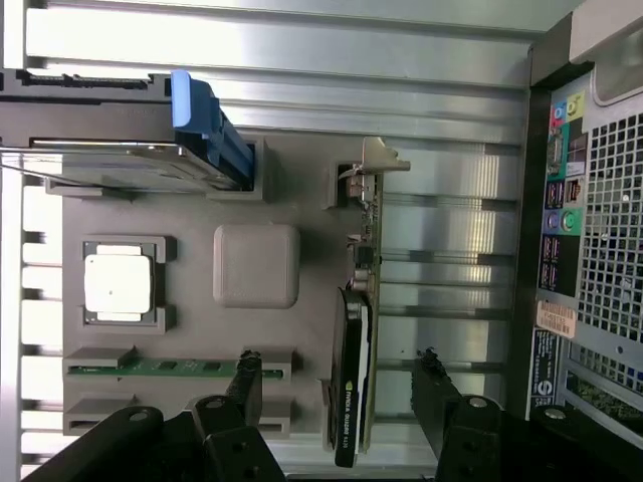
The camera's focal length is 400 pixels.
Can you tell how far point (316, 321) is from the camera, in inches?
about 10.9 inches
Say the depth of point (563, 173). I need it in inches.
about 9.7 inches
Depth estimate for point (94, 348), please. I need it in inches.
about 10.5 inches
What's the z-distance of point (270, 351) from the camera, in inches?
about 10.9 inches
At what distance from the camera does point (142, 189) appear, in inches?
about 9.8 inches
